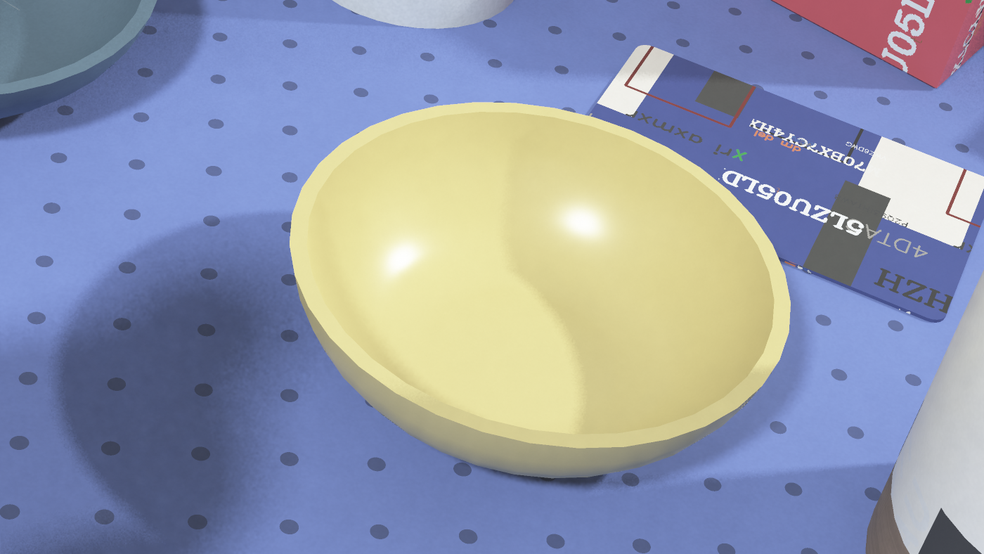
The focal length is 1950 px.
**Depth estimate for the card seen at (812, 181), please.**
approximately 41.9 cm

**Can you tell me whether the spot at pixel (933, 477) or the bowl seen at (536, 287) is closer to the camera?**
the spot at pixel (933, 477)

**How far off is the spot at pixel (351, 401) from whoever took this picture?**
approximately 34.9 cm

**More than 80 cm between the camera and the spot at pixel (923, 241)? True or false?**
false

